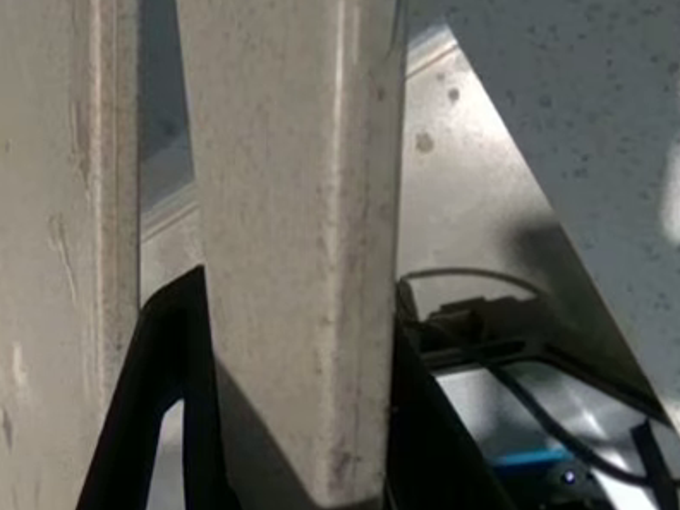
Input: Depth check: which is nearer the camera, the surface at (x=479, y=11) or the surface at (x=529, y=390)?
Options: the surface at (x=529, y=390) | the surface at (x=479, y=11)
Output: the surface at (x=479, y=11)
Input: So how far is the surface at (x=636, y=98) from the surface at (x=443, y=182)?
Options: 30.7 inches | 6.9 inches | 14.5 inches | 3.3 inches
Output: 30.7 inches
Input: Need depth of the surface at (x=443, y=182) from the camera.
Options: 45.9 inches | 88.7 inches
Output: 45.9 inches
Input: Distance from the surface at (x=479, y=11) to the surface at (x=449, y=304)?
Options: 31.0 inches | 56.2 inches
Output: 31.0 inches
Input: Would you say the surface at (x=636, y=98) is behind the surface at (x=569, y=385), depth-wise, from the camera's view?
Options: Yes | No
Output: No
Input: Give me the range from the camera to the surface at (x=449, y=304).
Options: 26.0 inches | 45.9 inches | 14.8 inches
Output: 45.9 inches
